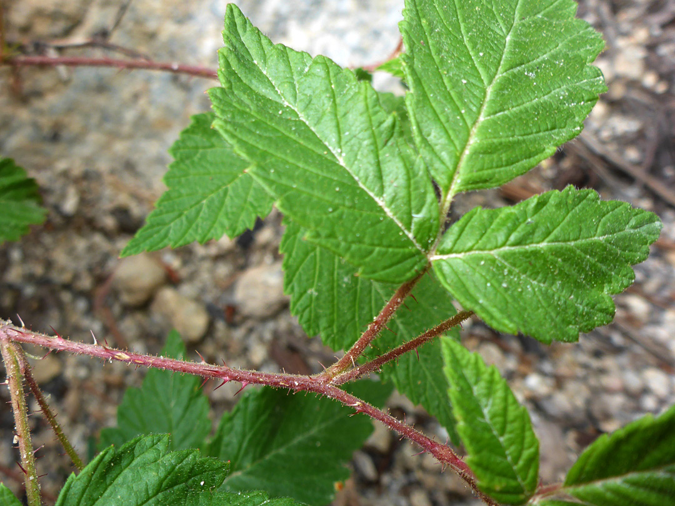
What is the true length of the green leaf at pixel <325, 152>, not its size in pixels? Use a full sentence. The real-world length of the green leaf at pixel <325, 152> comes to approximately 46 mm.
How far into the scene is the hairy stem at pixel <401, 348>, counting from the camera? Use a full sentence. From the viewpoint of this photo, the hairy stem at pixel <401, 348> is 95 mm away.
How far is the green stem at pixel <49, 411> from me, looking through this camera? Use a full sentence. Relative to the camera, the green stem at pixel <49, 411> sits at a depth of 99 mm.
